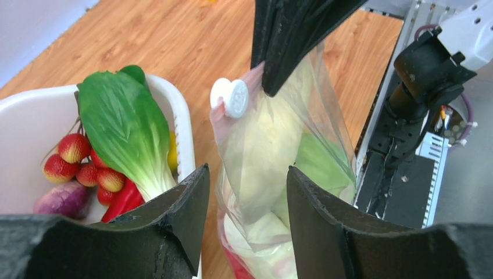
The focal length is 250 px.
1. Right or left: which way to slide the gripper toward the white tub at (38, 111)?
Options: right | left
left
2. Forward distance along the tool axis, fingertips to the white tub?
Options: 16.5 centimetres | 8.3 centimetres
16.5 centimetres
